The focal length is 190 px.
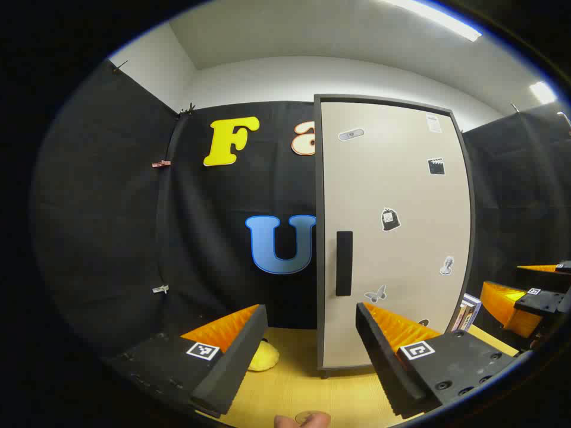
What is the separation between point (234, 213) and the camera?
868 millimetres

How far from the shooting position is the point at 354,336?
34.4cm

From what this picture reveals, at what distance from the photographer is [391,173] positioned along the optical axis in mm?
342

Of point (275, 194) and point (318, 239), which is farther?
point (275, 194)

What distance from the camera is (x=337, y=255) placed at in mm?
349

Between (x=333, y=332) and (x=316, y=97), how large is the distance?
2.158 feet

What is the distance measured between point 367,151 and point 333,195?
0.437 feet

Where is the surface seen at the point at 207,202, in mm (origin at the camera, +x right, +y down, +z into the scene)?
(-387, -65, 882)

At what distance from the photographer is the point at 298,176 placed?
86.8cm

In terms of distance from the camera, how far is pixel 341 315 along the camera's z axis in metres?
0.35

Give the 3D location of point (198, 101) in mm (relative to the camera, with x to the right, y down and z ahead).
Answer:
(-595, -821, 947)

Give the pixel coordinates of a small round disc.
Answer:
[306,414]

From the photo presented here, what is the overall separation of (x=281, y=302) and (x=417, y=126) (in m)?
0.94

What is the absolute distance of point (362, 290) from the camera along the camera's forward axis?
0.34m

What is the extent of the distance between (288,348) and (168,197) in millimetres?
990

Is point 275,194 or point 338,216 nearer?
point 338,216

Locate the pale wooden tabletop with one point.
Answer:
(312,392)

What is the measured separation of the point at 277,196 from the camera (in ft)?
2.83
